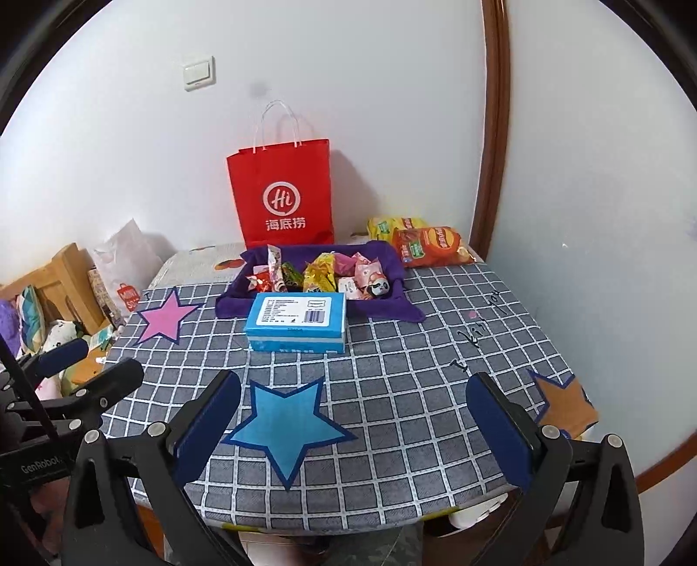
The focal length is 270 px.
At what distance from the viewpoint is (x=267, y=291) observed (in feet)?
1.634

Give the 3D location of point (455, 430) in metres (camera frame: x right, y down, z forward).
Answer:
(0.135, 0.179, 0.307)

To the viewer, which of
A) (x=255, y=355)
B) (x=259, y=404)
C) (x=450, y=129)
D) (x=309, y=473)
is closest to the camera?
(x=309, y=473)

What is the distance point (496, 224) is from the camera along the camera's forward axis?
28.94 inches

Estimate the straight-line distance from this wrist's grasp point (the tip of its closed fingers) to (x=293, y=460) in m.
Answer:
0.236

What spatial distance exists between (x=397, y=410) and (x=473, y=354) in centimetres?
16.6

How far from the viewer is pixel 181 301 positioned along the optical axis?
0.519 metres

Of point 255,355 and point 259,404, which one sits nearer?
point 259,404

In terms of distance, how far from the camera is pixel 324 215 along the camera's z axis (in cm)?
60.6

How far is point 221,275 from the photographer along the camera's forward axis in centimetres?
60.3

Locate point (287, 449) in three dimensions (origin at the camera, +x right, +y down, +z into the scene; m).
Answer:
(-0.083, 0.193, 0.290)

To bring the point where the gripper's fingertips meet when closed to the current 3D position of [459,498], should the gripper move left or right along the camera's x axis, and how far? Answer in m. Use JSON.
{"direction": "right", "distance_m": 0.125}

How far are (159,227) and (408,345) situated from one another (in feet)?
2.588

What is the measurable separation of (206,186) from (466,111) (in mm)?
763

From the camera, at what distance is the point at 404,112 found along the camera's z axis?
0.575m

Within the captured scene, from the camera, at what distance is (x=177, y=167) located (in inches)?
22.20

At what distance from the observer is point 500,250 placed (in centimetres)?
73.9

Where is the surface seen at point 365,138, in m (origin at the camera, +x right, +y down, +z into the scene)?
(0.029, -0.412, 0.612)

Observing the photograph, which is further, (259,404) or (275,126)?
(275,126)

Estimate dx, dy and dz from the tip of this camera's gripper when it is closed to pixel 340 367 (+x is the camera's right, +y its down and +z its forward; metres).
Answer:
(-0.022, 0.073, 0.270)

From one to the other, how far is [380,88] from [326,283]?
518 mm

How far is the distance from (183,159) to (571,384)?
1021 mm

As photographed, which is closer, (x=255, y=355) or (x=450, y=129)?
(x=255, y=355)

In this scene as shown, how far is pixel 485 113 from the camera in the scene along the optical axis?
1.906 feet

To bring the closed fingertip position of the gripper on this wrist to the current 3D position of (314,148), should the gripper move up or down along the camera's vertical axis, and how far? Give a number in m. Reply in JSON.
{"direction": "up", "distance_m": 0.350}

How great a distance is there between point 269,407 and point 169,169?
0.688m

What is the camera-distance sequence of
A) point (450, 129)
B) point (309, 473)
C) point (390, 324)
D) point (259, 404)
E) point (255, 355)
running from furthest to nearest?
point (450, 129) → point (390, 324) → point (255, 355) → point (259, 404) → point (309, 473)
